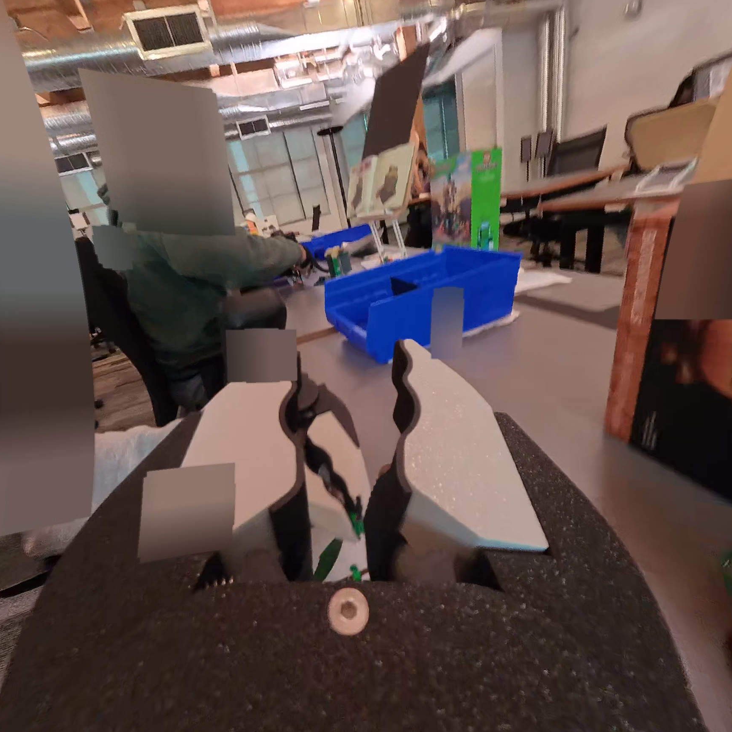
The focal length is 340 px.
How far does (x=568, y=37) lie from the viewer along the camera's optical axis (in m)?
4.375

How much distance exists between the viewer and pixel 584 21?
4111 mm

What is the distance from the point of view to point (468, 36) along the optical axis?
173.80 inches

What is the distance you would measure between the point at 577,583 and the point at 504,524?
13 millimetres

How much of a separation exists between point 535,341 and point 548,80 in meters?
5.991

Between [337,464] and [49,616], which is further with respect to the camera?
[337,464]

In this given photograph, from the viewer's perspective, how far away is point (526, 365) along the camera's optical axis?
467 mm

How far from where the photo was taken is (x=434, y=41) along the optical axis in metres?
4.351

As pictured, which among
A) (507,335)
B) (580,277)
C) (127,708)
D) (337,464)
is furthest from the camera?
(580,277)

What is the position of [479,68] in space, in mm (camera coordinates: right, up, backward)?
(1601, 4238, -5111)

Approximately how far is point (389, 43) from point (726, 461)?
6.098m

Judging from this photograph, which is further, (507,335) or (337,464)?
(507,335)

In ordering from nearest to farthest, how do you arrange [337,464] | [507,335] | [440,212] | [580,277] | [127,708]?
[127,708]
[337,464]
[507,335]
[580,277]
[440,212]

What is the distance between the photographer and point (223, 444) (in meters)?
0.080

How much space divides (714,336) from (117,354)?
4.617 metres

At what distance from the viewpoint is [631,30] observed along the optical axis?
373.1 centimetres

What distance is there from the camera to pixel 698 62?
3314mm

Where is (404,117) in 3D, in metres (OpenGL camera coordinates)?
(0.112, 0.741, -1.054)

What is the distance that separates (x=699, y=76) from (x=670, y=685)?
132.61 inches

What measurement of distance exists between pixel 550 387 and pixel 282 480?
411 mm

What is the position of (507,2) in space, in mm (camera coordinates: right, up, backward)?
(1597, 4120, -4096)

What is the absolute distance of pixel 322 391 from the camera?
28.4cm

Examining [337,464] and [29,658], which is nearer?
[29,658]
